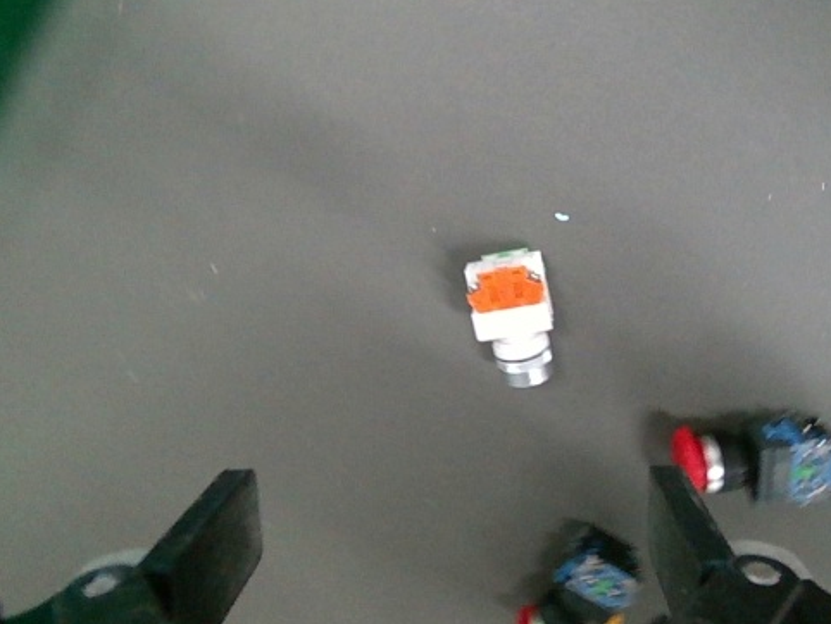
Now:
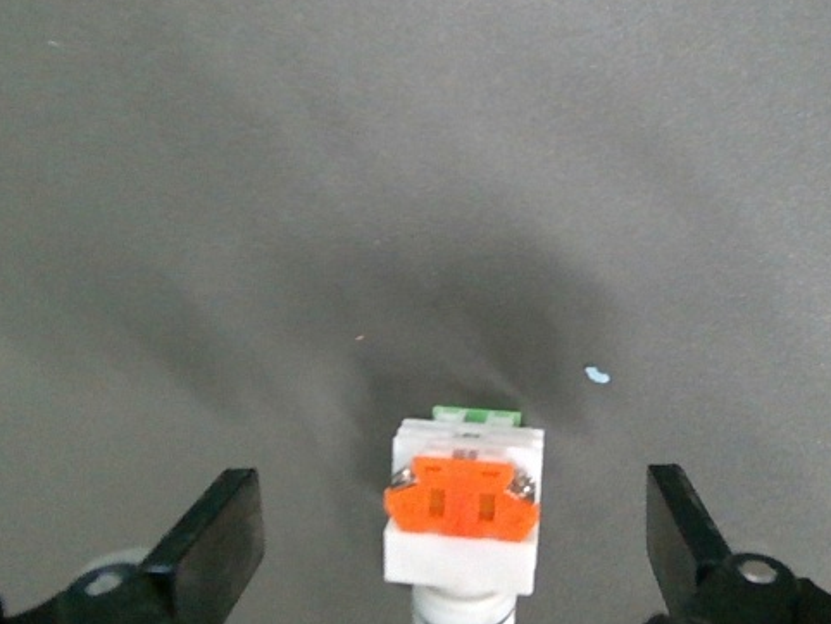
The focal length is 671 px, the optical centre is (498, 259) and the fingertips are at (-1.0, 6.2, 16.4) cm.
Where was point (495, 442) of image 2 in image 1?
[515, 260]
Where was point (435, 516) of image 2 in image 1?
[494, 301]
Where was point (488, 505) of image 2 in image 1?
[518, 289]
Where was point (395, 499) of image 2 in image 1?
[472, 297]
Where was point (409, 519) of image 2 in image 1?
[482, 307]
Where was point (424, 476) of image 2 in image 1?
[484, 282]
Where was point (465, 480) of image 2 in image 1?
[504, 278]
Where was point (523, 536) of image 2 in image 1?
[540, 299]
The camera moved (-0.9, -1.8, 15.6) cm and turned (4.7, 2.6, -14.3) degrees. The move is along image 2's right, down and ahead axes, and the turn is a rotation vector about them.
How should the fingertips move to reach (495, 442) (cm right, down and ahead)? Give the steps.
In image 1: (515, 260)
Lens distortion: small
Without the rotation = (515, 260) rotated by (-4.7, -2.6, 14.3) degrees = (477, 315)
Disparity in y = 315 - 442 = -127 px
Pixels from centre = 315 - 259 = 56 px
Depth = (focal length × move down - pixels from centre × move ahead) / disparity = (671 × (-1.8) - 56 × 15.6) / (-127) = (-1207.8 - 873.6) / (-127) = -2081.4 / (-127) = 16.4 cm
Right of the camera = (x - centre x) × depth / focal length = (495 - 498) × 16.4 / 671 = -0.1 cm
Down from the camera = (y - centre y) × depth / focal length = (442 - 259) × 16.4 / 671 = 4.5 cm
Offset = (right, down, depth) - fingertips = (-0.1, 4.5, 16.4) - (-1.0, 6.2, 16.4) = (0.9, -1.7, 0.0) cm
Would the fingertips close on that exact spot? maybe
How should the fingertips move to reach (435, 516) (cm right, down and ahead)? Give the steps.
In image 1: (494, 301)
Lens distortion: small
Without the rotation = (494, 301) rotated by (-4.7, -2.6, 14.3) degrees = (446, 350)
Disparity in y = 350 - 516 = -166 px
Pixels from centre = 350 - 259 = 91 px
Depth = (focal length × move down - pixels from centre × move ahead) / disparity = (671 × (-1.8) - 91 × 15.6) / (-166) = (-1207.8 - 1419.6) / (-166) = -2627.4 / (-166) = 15.8 cm
Right of the camera = (x - centre x) × depth / focal length = (435 - 498) × 15.8 / 671 = -1.5 cm
Down from the camera = (y - centre y) × depth / focal length = (516 - 259) × 15.8 / 671 = 6.1 cm
Offset = (right, down, depth) - fingertips = (-1.5, 6.1, 15.8) - (-1.0, 6.2, 16.4) = (-0.5, -0.1, -0.6) cm
Would the fingertips close on that exact spot? yes
